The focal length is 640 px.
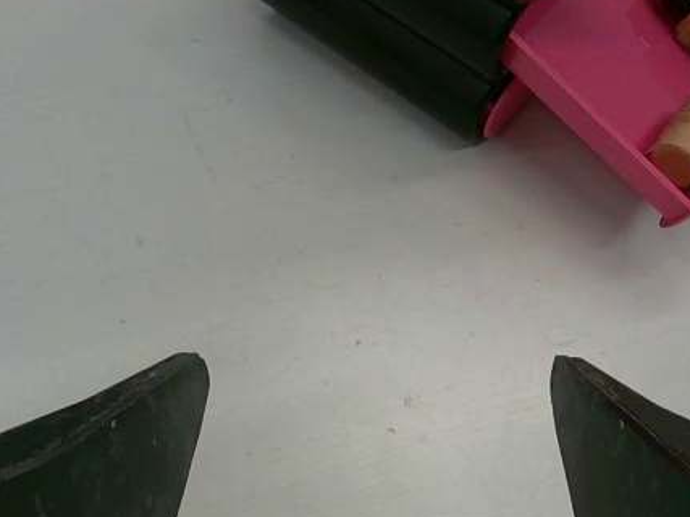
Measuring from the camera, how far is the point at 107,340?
376mm

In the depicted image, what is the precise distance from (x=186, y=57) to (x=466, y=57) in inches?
8.16

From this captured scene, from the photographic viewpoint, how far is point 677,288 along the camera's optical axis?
391 mm

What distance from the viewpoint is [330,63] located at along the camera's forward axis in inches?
18.42

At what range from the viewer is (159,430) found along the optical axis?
125mm

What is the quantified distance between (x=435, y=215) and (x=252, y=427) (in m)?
0.175

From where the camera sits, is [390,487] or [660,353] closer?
[390,487]

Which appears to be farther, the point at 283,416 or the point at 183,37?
the point at 183,37

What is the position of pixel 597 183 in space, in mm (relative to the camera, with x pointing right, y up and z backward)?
(173, 52, -425)

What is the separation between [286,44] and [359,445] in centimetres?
29.2

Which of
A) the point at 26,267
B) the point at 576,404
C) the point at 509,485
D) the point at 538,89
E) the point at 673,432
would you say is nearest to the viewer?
the point at 673,432

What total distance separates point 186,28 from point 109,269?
0.195 metres

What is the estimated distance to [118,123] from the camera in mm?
443

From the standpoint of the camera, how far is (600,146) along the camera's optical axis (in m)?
0.358

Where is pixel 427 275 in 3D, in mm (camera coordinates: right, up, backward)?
(52, -11, -395)

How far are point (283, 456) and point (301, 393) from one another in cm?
3.6

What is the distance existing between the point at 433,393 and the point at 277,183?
6.69 inches

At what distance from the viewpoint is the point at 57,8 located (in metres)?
0.487

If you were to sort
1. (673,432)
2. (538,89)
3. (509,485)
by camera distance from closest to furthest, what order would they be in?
1. (673,432)
2. (509,485)
3. (538,89)

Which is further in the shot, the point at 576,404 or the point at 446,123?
the point at 446,123

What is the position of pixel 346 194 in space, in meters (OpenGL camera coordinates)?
(0.002, 0.041, -0.420)

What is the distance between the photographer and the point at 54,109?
448mm

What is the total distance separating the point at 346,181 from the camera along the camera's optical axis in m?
0.424
